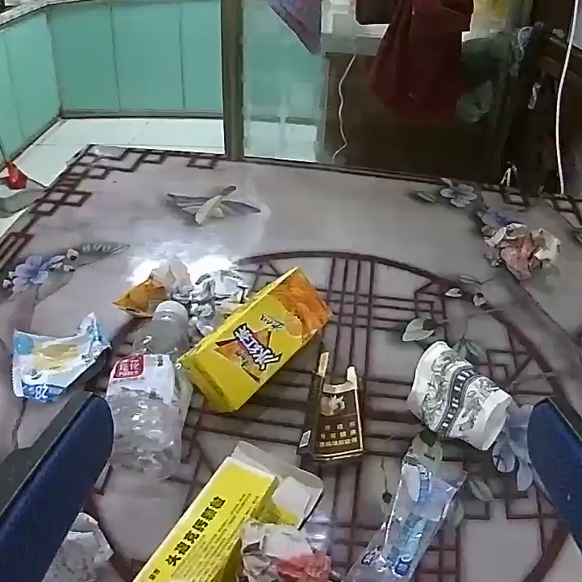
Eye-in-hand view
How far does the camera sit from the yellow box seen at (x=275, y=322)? 41.6 cm
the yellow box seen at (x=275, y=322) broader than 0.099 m No
